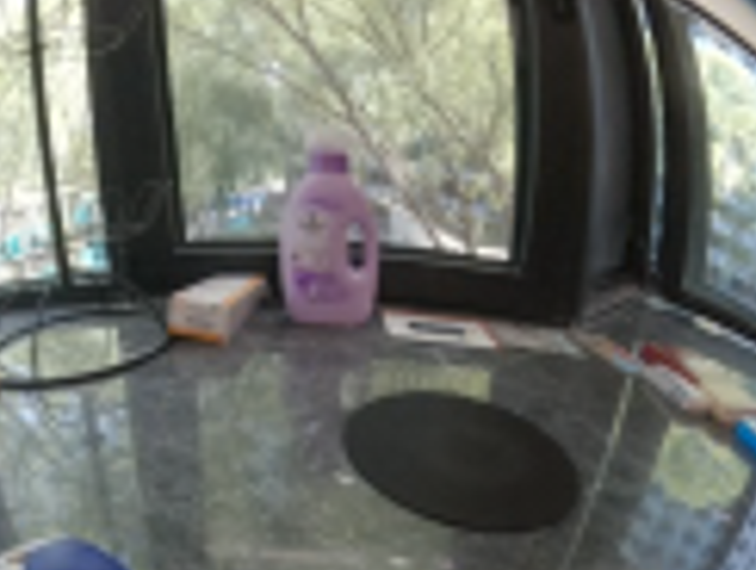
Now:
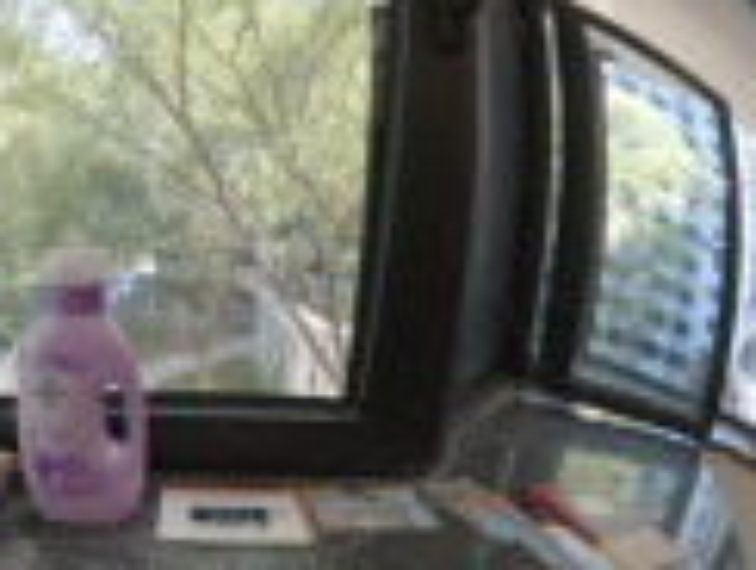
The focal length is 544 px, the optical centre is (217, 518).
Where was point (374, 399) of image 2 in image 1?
[534, 260]
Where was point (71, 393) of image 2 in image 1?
[329, 225]
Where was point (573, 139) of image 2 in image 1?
[668, 89]
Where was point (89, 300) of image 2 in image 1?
[340, 164]
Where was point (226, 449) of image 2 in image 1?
[426, 288]
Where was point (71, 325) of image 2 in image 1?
[327, 179]
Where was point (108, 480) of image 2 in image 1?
[351, 293]
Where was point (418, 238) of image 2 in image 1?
[557, 147]
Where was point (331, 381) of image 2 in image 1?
[500, 248]
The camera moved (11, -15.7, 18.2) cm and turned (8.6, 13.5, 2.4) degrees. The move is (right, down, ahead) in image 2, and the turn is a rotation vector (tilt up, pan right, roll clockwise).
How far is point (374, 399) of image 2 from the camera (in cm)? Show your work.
Match in image 1: (534, 260)
Lens distortion: too large to triangulate
Depth ≈ 61.6 cm
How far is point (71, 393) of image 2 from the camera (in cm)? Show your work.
Match in image 1: (329, 225)
Lens distortion: too large to triangulate
Depth ≈ 47.1 cm
